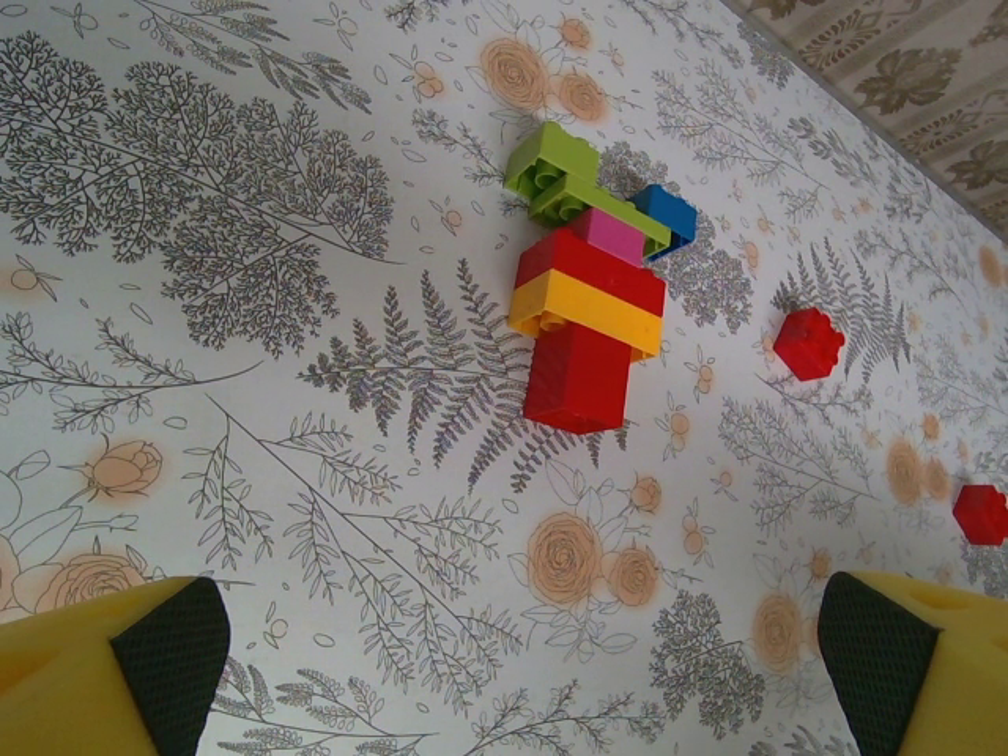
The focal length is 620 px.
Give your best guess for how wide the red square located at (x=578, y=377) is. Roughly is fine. roughly 0.04 m
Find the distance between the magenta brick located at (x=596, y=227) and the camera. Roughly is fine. Looks like 0.28 m.
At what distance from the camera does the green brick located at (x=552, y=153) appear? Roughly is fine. It's 0.27 m away.
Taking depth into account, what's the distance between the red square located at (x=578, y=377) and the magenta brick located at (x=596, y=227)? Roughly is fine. Roughly 0.07 m in a straight line.
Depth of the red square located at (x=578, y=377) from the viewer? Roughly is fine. About 0.26 m from the camera.
